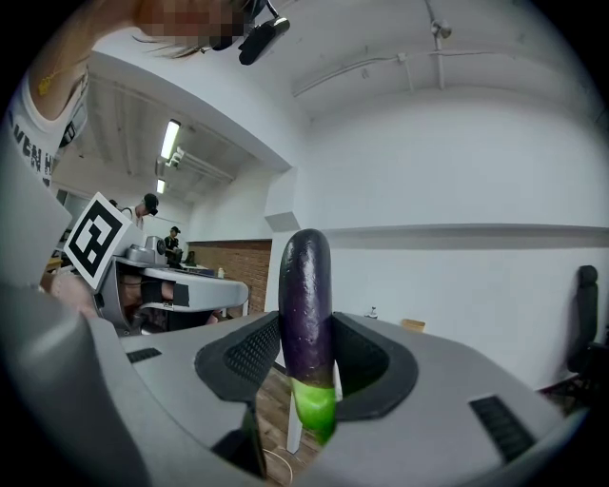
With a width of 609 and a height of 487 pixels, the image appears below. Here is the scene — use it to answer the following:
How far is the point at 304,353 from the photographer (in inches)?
3.48

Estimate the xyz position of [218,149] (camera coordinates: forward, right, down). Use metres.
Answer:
(2.676, -2.042, -2.135)

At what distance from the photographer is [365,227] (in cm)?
116.0

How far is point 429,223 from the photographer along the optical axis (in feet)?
2.823

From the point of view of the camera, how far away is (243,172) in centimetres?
300.7

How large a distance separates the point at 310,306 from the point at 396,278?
1.234 metres

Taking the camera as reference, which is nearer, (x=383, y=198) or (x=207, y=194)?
(x=383, y=198)

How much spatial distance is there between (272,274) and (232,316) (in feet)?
5.401

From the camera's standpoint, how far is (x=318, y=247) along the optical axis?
114mm

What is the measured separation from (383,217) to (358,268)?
503 mm

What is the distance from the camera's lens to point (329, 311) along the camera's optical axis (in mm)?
100

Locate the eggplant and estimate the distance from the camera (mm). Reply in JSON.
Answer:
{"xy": [305, 305], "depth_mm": 94}

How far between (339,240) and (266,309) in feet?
3.767

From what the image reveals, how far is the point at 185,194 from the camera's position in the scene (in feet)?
15.428

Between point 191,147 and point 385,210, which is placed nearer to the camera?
point 385,210

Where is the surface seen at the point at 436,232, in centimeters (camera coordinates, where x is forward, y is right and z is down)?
(93.3, 105.0, -7.7)

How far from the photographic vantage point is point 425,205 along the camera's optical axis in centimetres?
89.2

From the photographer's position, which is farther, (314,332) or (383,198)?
(383,198)
